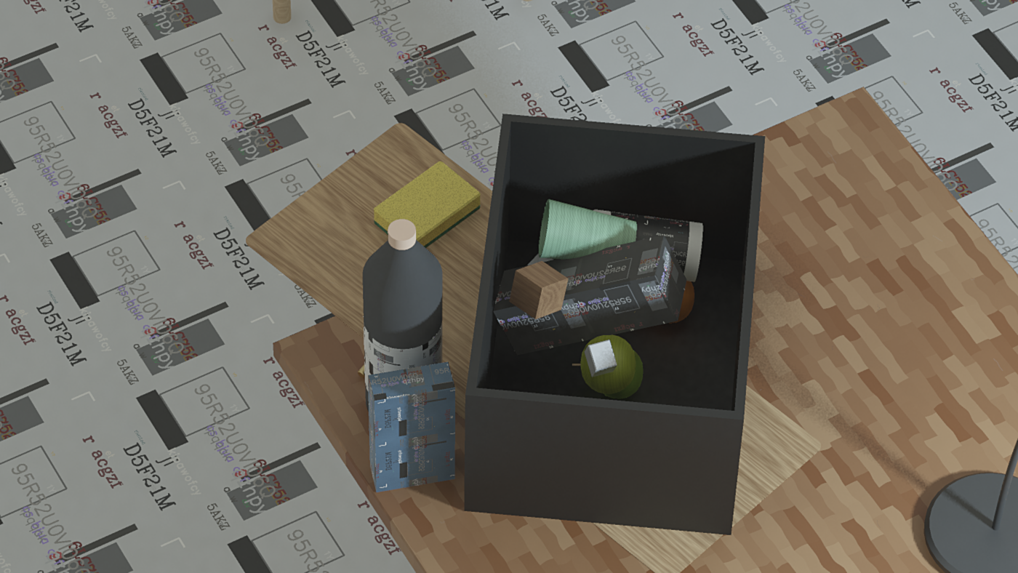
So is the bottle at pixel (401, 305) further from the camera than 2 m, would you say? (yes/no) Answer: Yes
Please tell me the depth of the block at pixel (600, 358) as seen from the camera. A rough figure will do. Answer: Around 4.1 m
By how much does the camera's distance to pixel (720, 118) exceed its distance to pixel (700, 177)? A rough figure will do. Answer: Around 1.3 m
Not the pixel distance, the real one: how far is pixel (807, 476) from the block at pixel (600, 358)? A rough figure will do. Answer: Around 0.3 m
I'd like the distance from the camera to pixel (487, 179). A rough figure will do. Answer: Around 5.5 m
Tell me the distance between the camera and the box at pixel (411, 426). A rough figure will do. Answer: Around 4.1 m
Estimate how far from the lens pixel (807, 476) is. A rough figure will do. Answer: Around 4.2 m
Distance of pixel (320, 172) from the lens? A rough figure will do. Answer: Around 5.5 m
